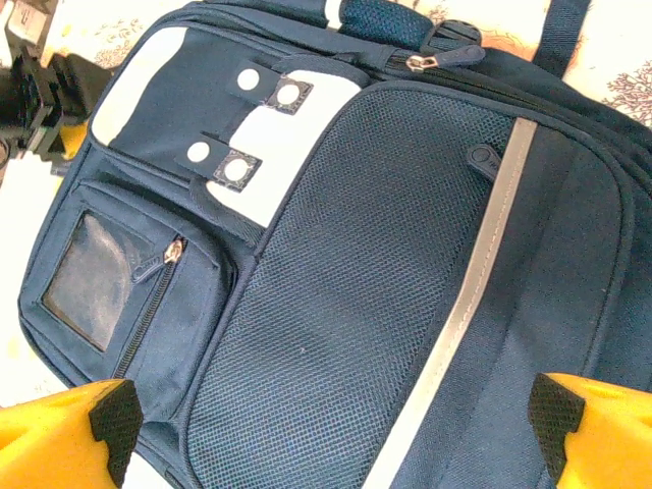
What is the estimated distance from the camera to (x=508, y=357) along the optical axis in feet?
0.52

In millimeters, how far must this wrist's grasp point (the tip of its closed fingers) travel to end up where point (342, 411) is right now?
94

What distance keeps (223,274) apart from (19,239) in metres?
0.46

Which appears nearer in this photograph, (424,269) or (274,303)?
(424,269)

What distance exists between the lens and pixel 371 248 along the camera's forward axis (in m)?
0.19

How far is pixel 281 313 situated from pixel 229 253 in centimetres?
5.6

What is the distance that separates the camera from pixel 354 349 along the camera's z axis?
0.603 ft

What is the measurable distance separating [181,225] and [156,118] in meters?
0.09

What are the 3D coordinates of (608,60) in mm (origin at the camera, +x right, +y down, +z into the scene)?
(181, -119, 255)

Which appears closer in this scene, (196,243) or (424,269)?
(424,269)

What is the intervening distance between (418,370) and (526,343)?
4.5cm

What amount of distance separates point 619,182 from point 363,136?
120 millimetres

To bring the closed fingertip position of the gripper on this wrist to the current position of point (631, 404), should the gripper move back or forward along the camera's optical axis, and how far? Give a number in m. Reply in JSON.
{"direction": "back", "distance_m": 0.021}

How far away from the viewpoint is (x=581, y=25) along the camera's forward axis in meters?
0.27

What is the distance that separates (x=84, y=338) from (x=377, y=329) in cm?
21.1

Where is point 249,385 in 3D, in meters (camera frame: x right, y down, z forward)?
(-0.040, 0.071, 0.198)

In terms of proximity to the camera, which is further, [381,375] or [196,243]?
[196,243]

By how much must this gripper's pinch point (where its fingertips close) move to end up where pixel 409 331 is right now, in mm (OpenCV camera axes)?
(34, 3, 83)

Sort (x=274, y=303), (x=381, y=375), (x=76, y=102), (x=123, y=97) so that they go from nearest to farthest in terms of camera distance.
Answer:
(x=381, y=375) < (x=274, y=303) < (x=123, y=97) < (x=76, y=102)

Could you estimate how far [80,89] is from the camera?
1.145 ft

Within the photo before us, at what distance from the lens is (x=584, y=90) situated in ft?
0.85

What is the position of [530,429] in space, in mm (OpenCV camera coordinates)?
(79, 73, 154)

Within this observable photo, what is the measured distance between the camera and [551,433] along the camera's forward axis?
8.6cm

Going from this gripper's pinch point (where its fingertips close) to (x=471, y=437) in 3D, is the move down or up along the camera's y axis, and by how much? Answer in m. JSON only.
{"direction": "down", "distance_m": 0.042}

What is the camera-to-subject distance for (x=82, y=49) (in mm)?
530

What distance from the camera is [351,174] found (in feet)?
0.69

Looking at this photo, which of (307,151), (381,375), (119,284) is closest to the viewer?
(381,375)
